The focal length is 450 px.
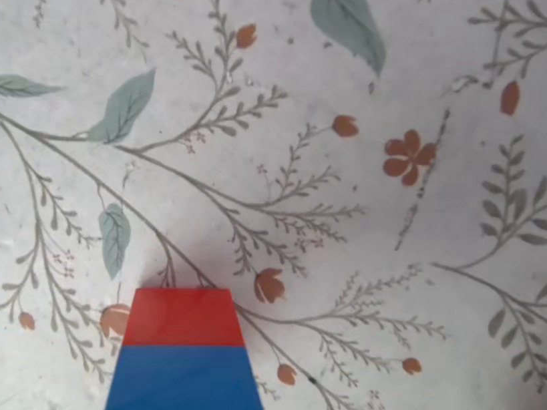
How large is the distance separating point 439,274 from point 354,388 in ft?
0.156

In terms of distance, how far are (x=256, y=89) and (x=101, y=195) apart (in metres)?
0.060

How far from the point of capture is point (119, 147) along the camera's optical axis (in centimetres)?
13.9

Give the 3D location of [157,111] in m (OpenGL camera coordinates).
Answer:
(-0.038, 0.028, -0.140)

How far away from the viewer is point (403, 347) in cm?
17.0

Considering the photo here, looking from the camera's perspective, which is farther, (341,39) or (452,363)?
(452,363)

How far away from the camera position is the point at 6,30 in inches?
4.95

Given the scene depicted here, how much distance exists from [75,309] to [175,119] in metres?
0.069

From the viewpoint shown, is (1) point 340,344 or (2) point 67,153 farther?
(1) point 340,344

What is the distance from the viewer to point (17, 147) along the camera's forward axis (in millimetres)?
131

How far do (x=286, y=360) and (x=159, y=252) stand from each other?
58mm

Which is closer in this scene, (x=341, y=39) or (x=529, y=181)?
(x=341, y=39)

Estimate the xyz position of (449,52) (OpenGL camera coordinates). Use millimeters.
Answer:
(54, 46, -159)

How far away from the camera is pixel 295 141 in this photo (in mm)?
151

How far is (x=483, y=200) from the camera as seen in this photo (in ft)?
0.553

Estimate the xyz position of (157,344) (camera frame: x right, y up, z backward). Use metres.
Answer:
(-0.030, -0.033, -0.110)

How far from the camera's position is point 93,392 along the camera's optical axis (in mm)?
148

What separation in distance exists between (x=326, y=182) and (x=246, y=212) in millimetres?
28

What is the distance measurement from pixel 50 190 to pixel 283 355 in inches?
3.78

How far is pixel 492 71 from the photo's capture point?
163 millimetres

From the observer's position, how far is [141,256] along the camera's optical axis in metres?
0.145
